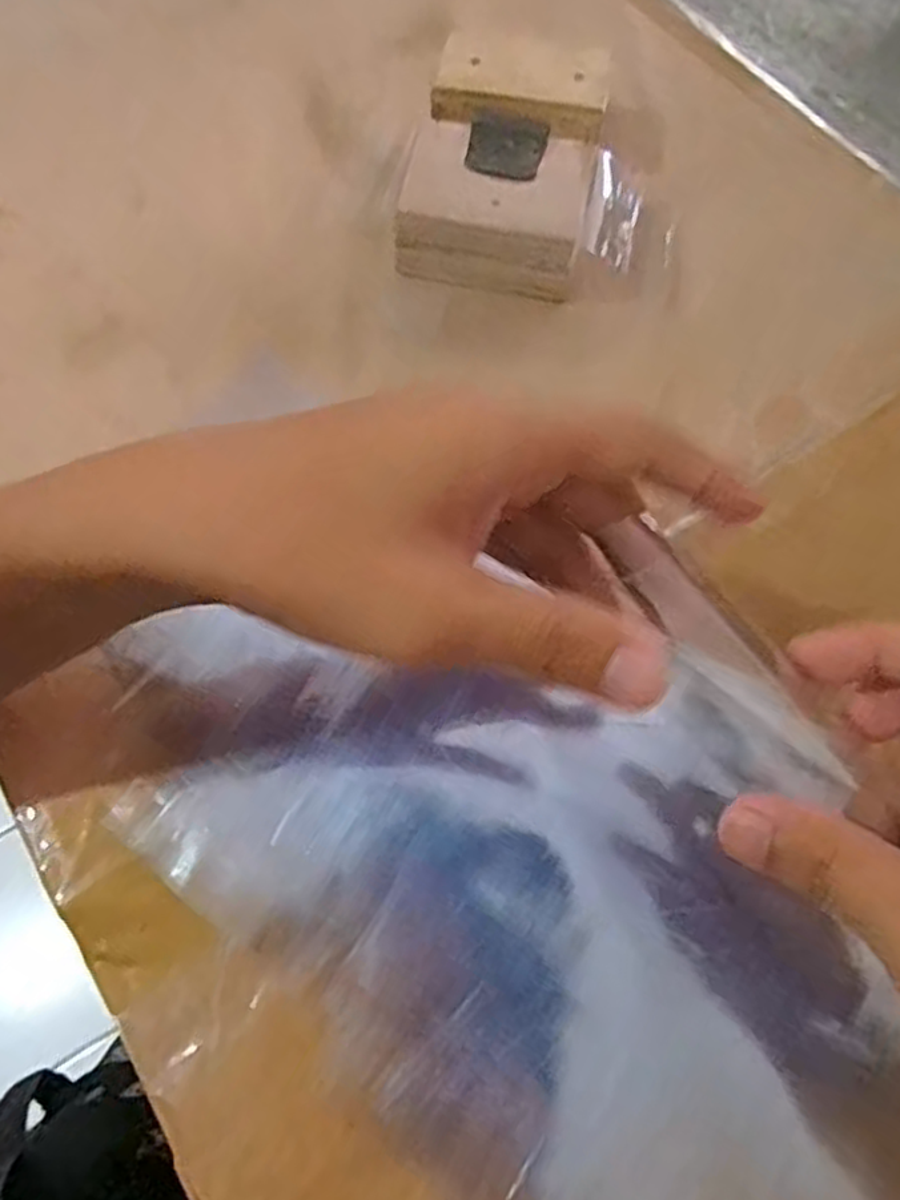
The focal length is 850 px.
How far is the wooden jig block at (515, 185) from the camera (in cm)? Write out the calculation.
Edges: (524, 38), (476, 289)
Actual size ≈ 11.7 cm
Size in the image = sqrt((524 - 476)^2 + (289 - 38)^2) = 256 px
Distance from the camera = focal length * actual size / size in the image = 850 * 11.7 / 256 = 38.8 cm
